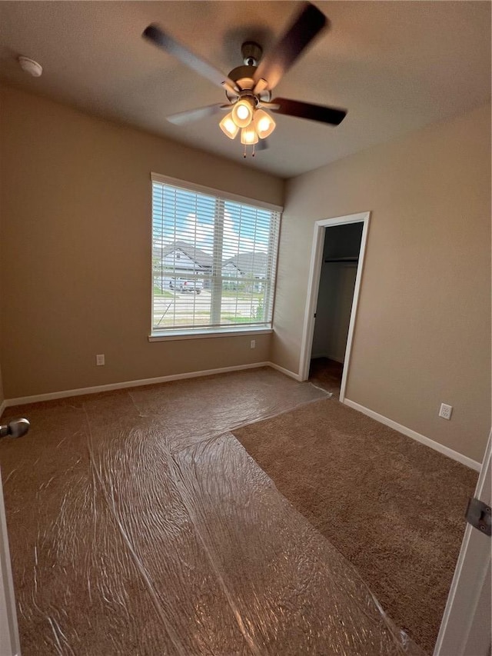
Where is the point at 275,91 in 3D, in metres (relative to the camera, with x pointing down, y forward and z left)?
(-1.80, 2.04, -0.23)

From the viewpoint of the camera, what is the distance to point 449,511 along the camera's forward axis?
67.7 inches

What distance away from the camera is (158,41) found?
124cm

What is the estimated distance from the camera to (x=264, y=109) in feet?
6.05

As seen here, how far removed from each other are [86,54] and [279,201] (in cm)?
255

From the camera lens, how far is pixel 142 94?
213cm

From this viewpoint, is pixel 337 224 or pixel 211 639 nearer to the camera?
pixel 211 639

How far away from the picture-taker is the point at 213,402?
9.61 ft

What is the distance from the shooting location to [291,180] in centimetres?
368

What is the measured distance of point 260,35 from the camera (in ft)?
5.07

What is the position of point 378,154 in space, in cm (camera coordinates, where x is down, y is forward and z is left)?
(-172, 265, -132)

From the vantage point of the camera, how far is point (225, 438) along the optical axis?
231 cm

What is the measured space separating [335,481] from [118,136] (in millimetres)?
3619

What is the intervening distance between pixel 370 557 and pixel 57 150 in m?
3.80

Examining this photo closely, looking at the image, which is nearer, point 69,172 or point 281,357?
point 69,172

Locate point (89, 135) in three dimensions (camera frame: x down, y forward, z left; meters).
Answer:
(-1.81, 2.52, 1.48)

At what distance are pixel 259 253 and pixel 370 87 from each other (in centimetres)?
216

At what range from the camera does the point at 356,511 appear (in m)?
1.66

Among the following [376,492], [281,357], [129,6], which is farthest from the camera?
[281,357]

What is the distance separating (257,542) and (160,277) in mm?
2679

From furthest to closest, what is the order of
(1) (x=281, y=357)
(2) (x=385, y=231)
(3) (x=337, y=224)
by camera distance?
1. (1) (x=281, y=357)
2. (3) (x=337, y=224)
3. (2) (x=385, y=231)

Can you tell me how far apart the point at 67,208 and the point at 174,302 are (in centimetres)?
140

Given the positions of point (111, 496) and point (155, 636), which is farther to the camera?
point (111, 496)
